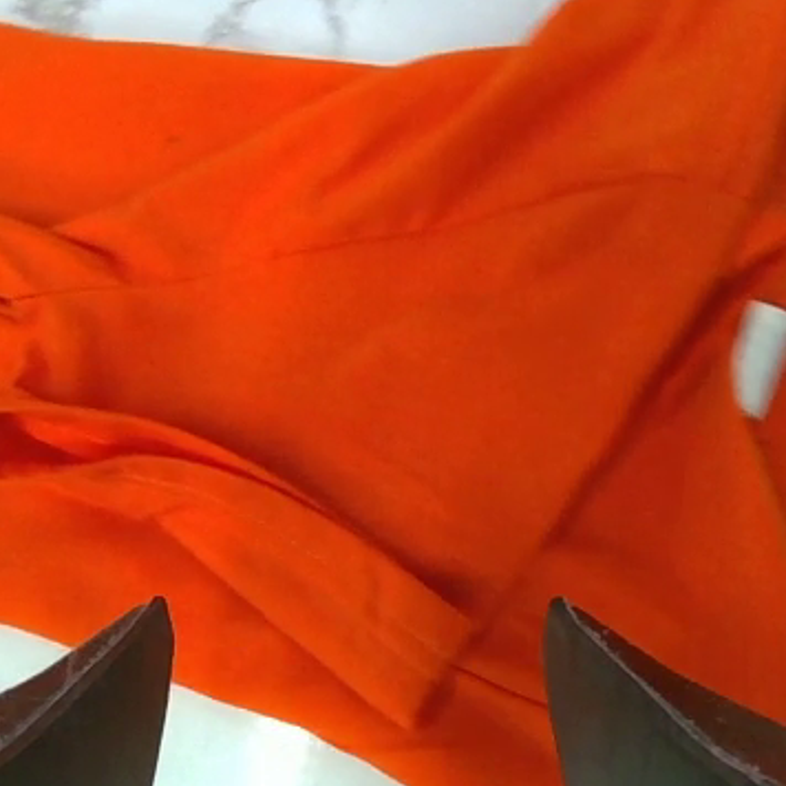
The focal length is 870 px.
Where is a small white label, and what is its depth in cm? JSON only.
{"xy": [765, 338], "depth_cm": 21.2}
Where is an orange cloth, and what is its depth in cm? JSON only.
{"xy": [58, 330], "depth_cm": 27.6}
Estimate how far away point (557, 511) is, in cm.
22.8
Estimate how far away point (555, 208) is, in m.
0.23
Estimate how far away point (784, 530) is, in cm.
20.3
